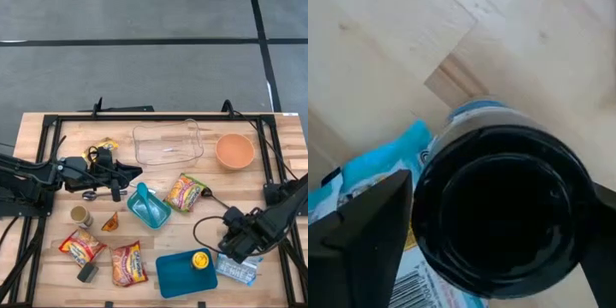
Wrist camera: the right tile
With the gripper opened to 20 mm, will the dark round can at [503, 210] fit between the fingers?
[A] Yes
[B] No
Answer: B
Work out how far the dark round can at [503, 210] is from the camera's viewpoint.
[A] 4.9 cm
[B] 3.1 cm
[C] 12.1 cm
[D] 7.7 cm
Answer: D
